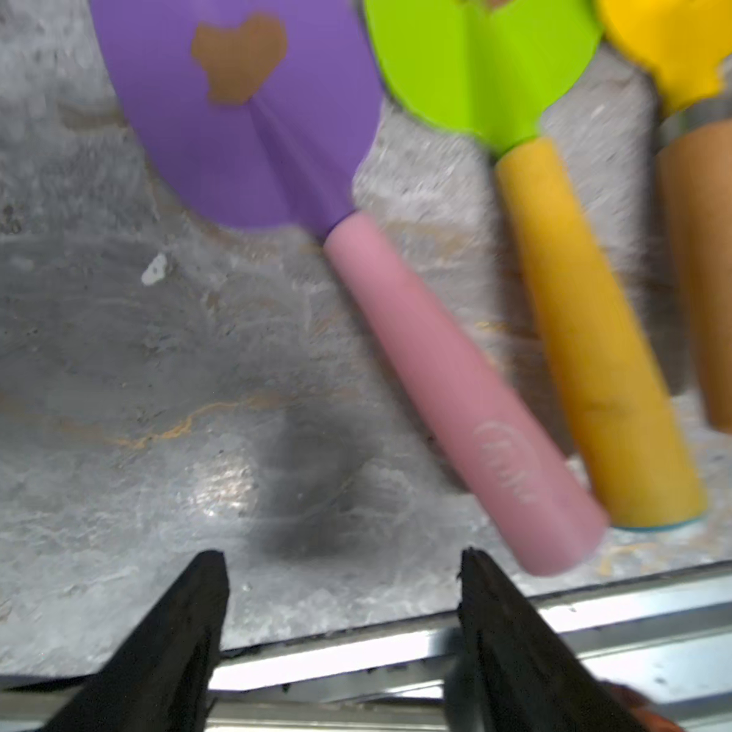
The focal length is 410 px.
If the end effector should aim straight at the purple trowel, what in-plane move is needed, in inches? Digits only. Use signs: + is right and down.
-1.2, -3.9

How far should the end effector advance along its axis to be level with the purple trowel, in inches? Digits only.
3.3

